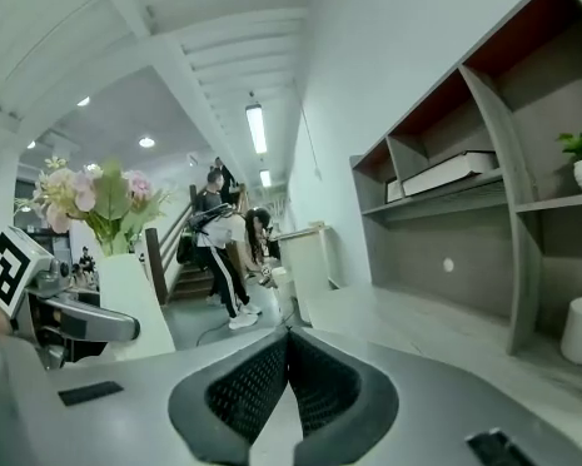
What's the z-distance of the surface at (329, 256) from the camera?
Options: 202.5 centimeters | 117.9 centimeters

202.5 centimeters

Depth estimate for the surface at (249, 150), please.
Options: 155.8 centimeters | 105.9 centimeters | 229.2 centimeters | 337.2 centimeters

337.2 centimeters

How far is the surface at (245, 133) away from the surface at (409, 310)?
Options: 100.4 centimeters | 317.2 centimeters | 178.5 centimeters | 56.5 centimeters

317.2 centimeters

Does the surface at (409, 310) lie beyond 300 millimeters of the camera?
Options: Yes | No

Yes

